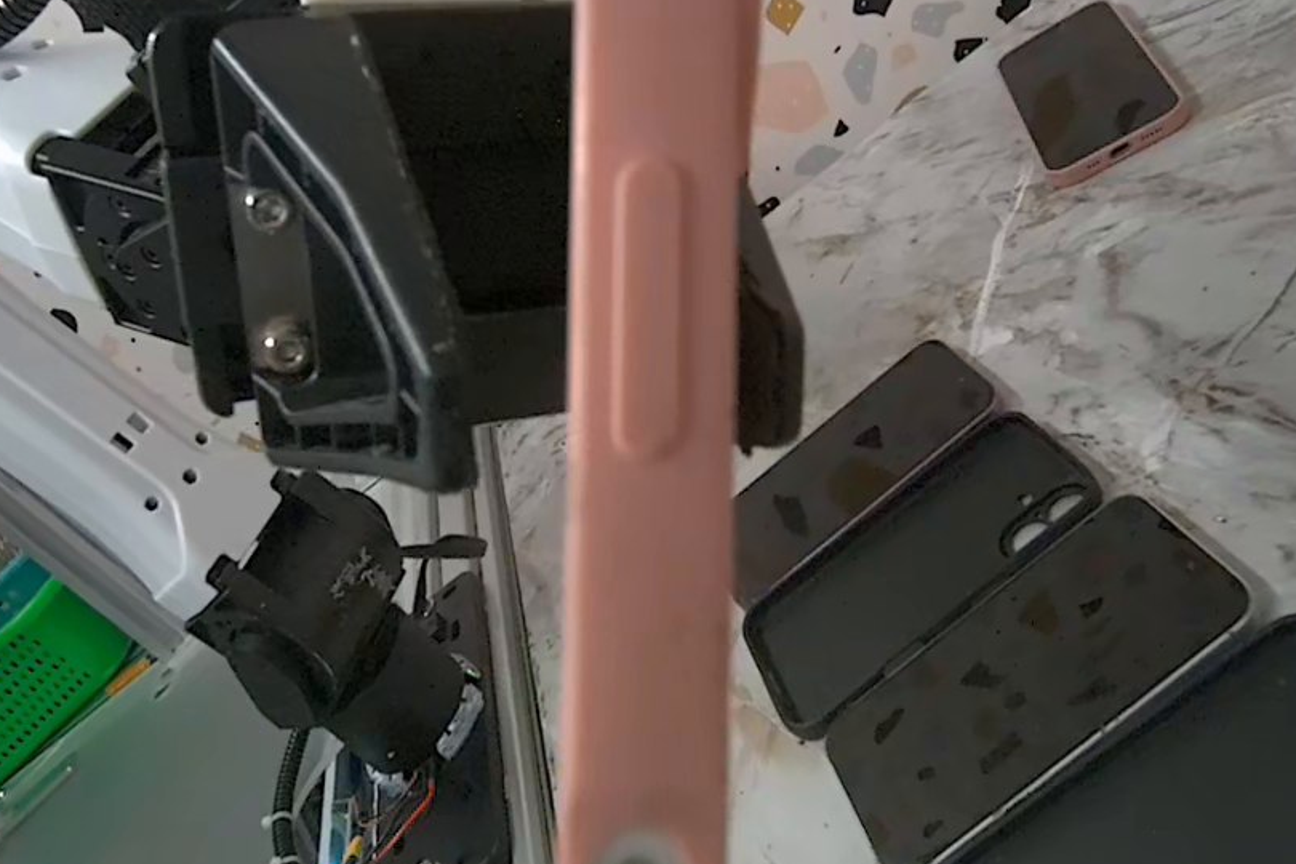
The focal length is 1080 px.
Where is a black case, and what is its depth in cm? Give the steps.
Location: (855, 613)
Endpoints: (766, 686), (1061, 447)
Apparent span = sqrt((1061 - 766)^2 + (686 - 447)^2) = 380 px
Real span: about 15.1 cm
Depth = focal length * real span / apparent span = 1080 * 15.1 / 380 = 42.9 cm
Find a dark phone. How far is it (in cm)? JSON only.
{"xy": [1090, 87], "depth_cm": 59.6}
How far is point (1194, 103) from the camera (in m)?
0.550
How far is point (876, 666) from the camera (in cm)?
41.4
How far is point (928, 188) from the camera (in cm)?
64.8
